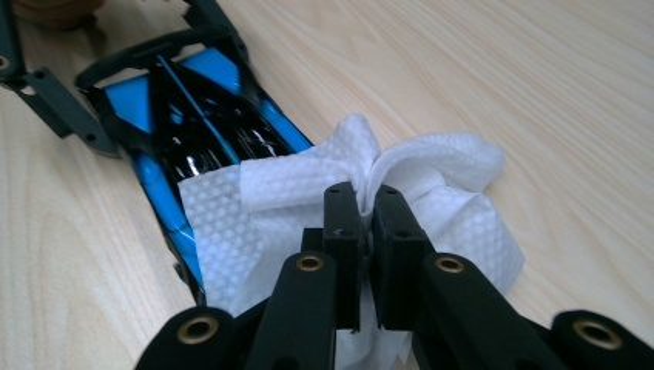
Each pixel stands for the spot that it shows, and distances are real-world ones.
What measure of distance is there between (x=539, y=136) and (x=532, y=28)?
0.333 feet

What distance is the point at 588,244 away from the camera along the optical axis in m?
0.140

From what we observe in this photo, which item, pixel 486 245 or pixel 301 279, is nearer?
pixel 301 279

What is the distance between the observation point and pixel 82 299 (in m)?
0.120

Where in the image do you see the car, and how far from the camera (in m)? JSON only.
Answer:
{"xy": [182, 108], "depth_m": 0.137}

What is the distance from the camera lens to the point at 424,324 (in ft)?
0.222

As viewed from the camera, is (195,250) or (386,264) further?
(195,250)

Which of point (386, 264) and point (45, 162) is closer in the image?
point (386, 264)

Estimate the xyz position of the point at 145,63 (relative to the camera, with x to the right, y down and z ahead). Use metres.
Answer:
(-0.080, -0.053, 0.146)

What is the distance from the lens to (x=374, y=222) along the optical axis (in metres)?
0.086

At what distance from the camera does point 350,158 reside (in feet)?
0.322

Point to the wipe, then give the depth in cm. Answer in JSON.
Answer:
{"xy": [440, 204], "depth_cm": 10.0}

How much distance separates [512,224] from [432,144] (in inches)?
2.42

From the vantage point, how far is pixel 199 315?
0.057 meters

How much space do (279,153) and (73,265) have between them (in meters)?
0.089

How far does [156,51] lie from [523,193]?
17.7 cm

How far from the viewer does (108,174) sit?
0.149 metres

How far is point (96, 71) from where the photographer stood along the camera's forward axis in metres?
0.137

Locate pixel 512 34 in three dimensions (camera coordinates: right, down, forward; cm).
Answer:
(12.3, -10.0, 22.1)
